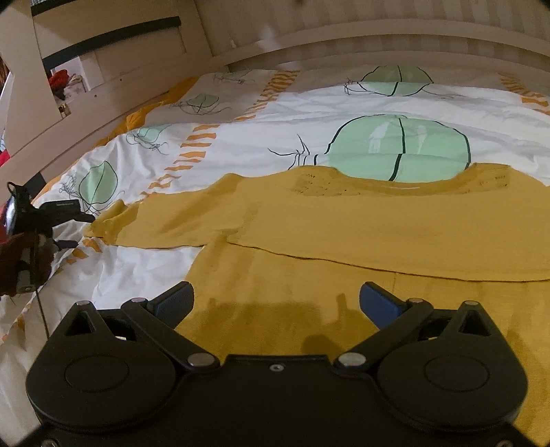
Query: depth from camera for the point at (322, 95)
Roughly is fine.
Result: 64cm
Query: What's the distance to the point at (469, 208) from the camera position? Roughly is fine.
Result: 20cm
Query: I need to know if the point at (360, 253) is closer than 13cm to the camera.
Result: no
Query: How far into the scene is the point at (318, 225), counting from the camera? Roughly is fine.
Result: 25cm
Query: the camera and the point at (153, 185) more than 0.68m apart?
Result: no
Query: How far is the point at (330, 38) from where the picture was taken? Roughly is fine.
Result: 81cm
